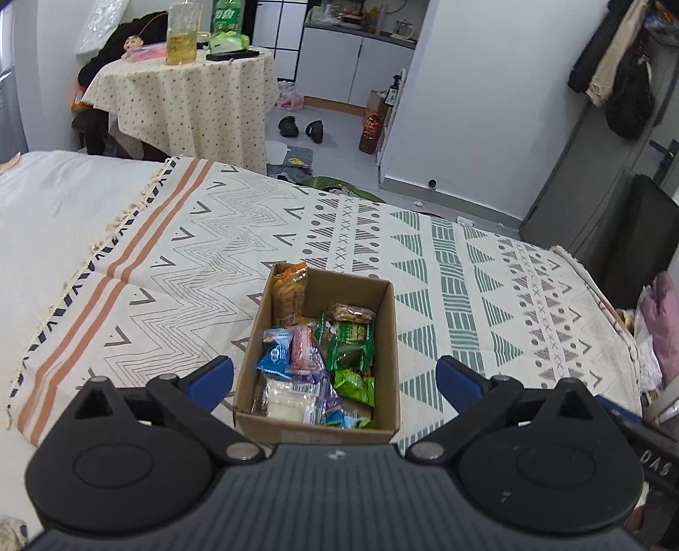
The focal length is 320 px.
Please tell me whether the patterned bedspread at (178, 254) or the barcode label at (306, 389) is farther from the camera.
the patterned bedspread
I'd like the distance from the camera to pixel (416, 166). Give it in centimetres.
159.1 centimetres
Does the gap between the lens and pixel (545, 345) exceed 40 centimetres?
yep
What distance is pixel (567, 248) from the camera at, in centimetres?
124.0 centimetres
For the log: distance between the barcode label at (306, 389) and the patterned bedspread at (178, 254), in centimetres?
35.0 centimetres
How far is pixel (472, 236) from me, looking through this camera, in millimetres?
687 millimetres
